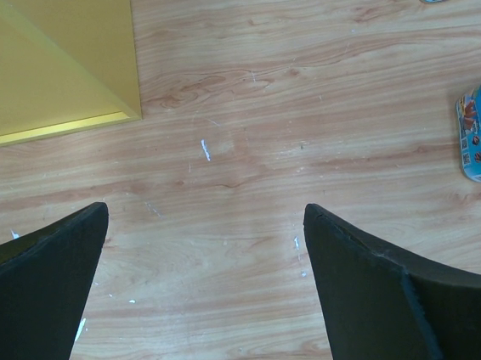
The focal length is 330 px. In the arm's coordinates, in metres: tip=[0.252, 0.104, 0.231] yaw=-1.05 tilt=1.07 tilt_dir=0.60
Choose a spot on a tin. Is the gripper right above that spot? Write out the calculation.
Tin: pixel (474, 109)
Going straight down, the gripper lands at: (243, 226)
Error right in the picture: about 0.227 m
Error up in the picture: about 0.108 m
Picture right, in the arm's axes = (cos(yaw), sin(yaw)) = (cos(-1.05), sin(-1.05)) = (0.498, -0.867)
Picture up, in the arm's axes = (-sin(yaw), cos(yaw)) = (0.867, 0.498)
Move = error right * picture right + error up * picture up = 0.227 * (0.498, -0.867) + 0.108 * (0.867, 0.498) = (0.207, -0.143) m
Target = tip + move = (0.252, 0.104) + (0.207, -0.143) = (0.459, -0.039) m
Length of the move = sqrt(0.207^2 + (-0.143)^2) = 0.252 m
Lined up (within 0.02 m)? 0.252 >= 0.02, so no
